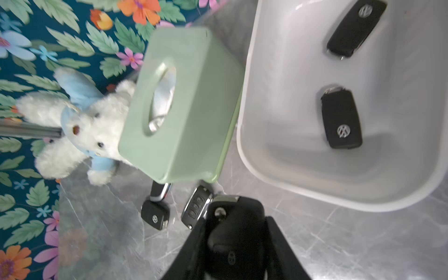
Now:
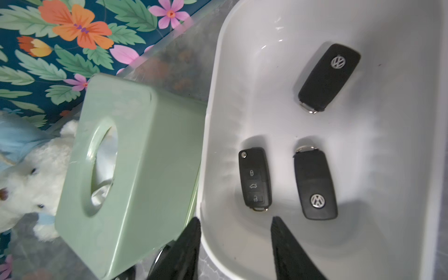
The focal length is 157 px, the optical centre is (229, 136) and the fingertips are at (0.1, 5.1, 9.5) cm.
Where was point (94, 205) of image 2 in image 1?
[151, 130]
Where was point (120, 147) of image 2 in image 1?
[177, 79]
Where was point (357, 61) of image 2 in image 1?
[383, 9]
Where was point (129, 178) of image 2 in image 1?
[185, 102]
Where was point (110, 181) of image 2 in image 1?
[163, 115]
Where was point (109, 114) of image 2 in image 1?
[169, 55]
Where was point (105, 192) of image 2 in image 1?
[159, 122]
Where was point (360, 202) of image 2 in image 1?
[382, 134]
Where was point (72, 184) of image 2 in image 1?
[135, 110]
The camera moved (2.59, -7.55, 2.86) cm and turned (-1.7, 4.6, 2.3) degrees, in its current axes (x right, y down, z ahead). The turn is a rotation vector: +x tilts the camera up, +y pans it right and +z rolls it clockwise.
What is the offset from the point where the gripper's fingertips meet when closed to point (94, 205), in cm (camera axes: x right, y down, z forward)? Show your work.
Same point in image 1: (151, 130)
Lens distortion: small
With the camera's turn undone = (151, 130) rotated by (1.7, -4.6, -2.3) degrees = (134, 128)
Parallax in y = 128 - 205 = -77 px
Pixels from centre = 128 - 136 = -8 px
Depth = (focal length * move down - pixels from centre * move ahead) / parallax = (157 * (-7.55) - (-8) * 2.86) / (-77) = (-1185.35 - (-22.88)) / (-77) = -1162.47 / (-77) = 15.1 cm
Right of the camera ~ -13.1 cm
Down from the camera ~ 6.2 cm
Offset = (right, down, depth) - fingertips = (-13.1, 6.2, 15.1) - (0.1, 5.1, 9.5) = (-13.2, 1.1, 5.6) cm
Would the fingertips close on that exact spot? no
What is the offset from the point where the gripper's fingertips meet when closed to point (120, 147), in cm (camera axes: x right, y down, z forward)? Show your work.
Same point in image 1: (177, 79)
Lens distortion: small
With the camera's turn undone = (177, 79) rotated by (1.7, -4.6, -2.3) degrees = (159, 74)
Parallax in y = 74 - 147 = -73 px
Pixels from centre = 74 - 136 = -62 px
Depth = (focal length * move down - pixels from centre * move ahead) / parallax = (157 * (-7.55) - (-62) * 2.86) / (-73) = (-1185.35 - (-177.32)) / (-73) = -1008.03 / (-73) = 13.8 cm
Right of the camera = (x - centre x) * depth / focal length = (120 - 229) * 13.8 / 157 = -9.6 cm
Down from the camera = (y - centre y) * depth / focal length = (147 - 136) * 13.8 / 157 = 1.0 cm
Offset = (right, down, depth) - fingertips = (-9.6, 1.0, 13.8) - (0.1, 5.1, 9.5) = (-9.7, -4.1, 4.3) cm
Would the fingertips close on that exact spot? no
